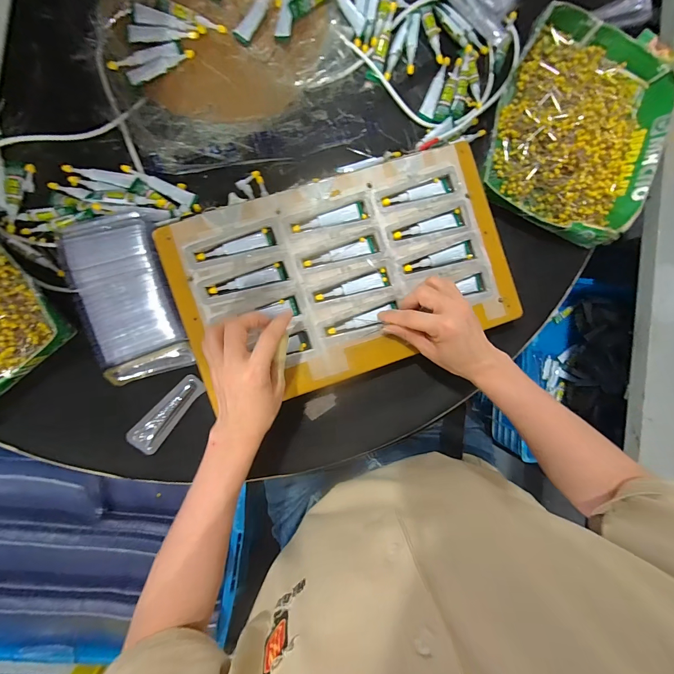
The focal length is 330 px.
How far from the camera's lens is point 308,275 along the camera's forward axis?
372mm

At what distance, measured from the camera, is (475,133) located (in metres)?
0.430

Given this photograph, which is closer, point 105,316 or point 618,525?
point 618,525

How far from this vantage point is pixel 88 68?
37.8cm

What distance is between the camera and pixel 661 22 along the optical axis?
0.468 metres

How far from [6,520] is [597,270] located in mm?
1181

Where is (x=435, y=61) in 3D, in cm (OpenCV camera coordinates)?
(12.7, -35.3, 42.0)

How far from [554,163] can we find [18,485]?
2.877ft

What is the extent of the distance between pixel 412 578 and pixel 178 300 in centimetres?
32.7

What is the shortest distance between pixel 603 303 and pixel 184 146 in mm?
863

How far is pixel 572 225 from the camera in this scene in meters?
0.411

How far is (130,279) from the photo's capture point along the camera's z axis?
0.386 m

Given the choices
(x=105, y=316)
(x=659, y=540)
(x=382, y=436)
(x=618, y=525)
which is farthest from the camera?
(x=382, y=436)

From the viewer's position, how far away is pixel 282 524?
0.473 meters

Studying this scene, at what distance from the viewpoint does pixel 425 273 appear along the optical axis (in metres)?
0.387

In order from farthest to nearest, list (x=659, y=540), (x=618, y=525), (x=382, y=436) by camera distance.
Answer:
(x=382, y=436), (x=618, y=525), (x=659, y=540)

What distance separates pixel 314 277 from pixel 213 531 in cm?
27.4

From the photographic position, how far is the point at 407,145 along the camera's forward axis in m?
0.421

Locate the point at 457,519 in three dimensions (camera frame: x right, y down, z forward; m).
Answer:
(0.091, 0.138, 0.247)

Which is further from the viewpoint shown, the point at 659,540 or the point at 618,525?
the point at 618,525

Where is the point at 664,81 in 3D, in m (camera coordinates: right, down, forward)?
(0.433, -0.339, 0.434)

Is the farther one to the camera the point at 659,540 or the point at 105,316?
the point at 105,316

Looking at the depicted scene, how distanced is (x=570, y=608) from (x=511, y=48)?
60.1 cm
